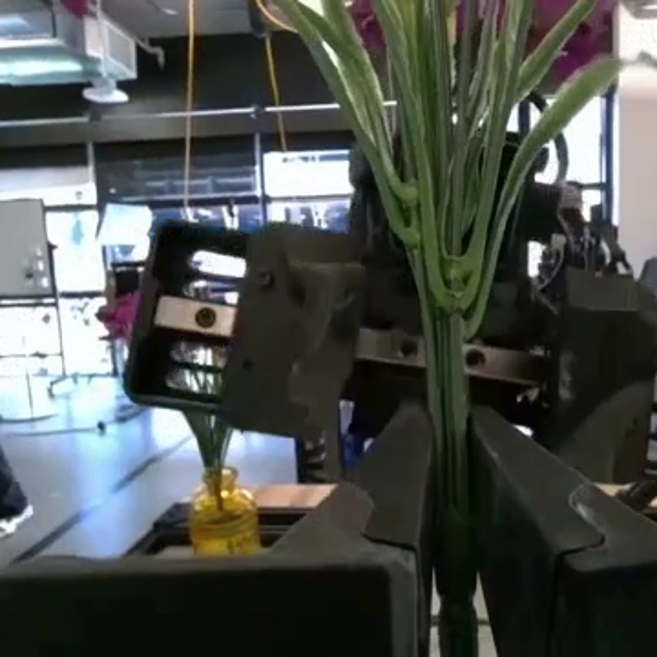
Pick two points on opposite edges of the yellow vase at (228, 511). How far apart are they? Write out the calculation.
Physical span ≈ 6.7 cm
Edge pixels: (190, 513), (257, 510)
Span in the image = √((257 − 190)² + (513 − 510)²) = 67 px
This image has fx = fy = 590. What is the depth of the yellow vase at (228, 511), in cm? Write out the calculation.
Distance = focal length × physical span ÷ span in the image = 590 × 6.7 ÷ 67 = 59.0 cm
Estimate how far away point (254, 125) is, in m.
4.604
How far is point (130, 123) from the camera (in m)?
4.645
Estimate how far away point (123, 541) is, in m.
2.506
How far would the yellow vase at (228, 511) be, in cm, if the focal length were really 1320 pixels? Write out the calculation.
Distance = focal length × physical span ÷ span in the image = 1320 × 6.7 ÷ 67 = 132.0 cm
